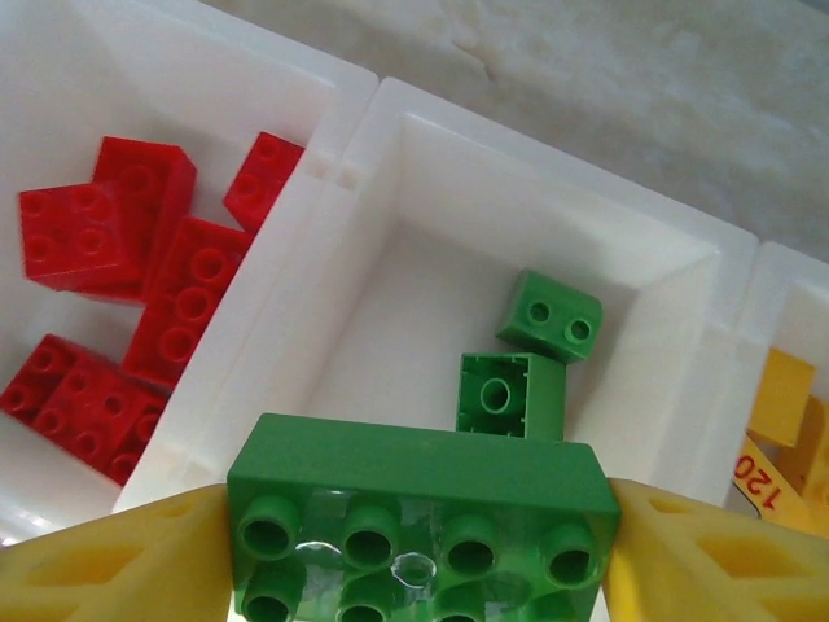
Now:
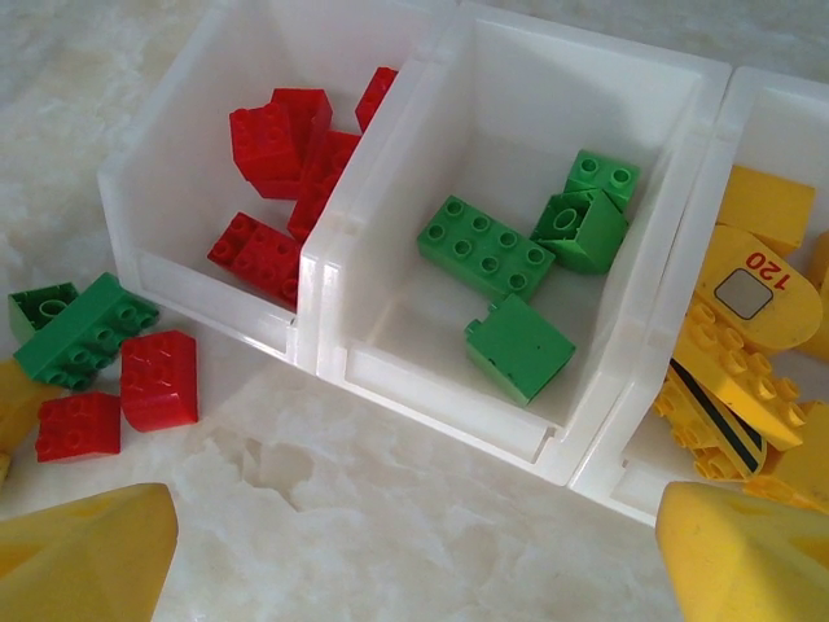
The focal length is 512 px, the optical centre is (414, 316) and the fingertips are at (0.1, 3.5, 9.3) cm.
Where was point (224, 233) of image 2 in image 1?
[21, 372]
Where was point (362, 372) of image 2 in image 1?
out of view
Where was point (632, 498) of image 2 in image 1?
out of view
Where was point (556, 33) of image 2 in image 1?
[519, 151]
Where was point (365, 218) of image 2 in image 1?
[216, 461]
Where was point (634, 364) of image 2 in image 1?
out of view
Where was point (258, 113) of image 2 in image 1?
[66, 200]
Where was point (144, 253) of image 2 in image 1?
out of view
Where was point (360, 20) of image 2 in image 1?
[229, 66]
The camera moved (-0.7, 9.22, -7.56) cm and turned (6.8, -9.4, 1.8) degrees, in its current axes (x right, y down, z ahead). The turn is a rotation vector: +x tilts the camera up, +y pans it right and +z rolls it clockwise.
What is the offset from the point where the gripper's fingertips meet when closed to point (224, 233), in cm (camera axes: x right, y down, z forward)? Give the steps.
In image 1: (21, 372)
Lens distortion: small
Corrected for the turn = (21, 372) rotated by (-6.8, 9.4, -1.8) degrees = (137, 436)
Parallax in y = 436 − 233 = 203 px
Pixels from centre = 436 − 316 = 120 px
Depth = (focal length × move down − pixels from centre × move ahead) ÷ parallax = (512 × 9.22 − 120 × (-7.56)) ÷ 203 = (4720.64 − (-907.2)) ÷ 203 = 5627.84 ÷ 203 = 27.7 cm
Right of the camera = (x − centre x) × depth ÷ focal length = (224 − 414) × 27.7 ÷ 512 = -10.3 cm
Down from the camera = (y − centre y) × depth ÷ focal length = (233 − 316) × 27.7 ÷ 512 = -4.5 cm
Offset = (right, down, depth) − fingertips = (-10.3, -4.5, 27.7) − (0.1, 3.5, 9.3) = (-10.4, -8.0, 18.4) cm
Would the fingertips close on that exact spot? no
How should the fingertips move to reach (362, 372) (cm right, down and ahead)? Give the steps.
In image 1: out of view, so can't triangulate
Depth by eye ≈ 22.7 cm
Right of the camera = (x − centre x) × depth ÷ focal length = (362 − 414) × 22.7 ÷ 512 = -2.3 cm
Down from the camera = (y − centre y) × depth ÷ focal length = (372 − 316) × 22.7 ÷ 512 = 2.5 cm
Offset = (right, down, depth) − fingertips = (-2.3, 2.5, 22.7) − (0.1, 3.5, 9.3) = (-2.4, -1.0, 13.4) cm
Would the fingertips close on that exact spot? no
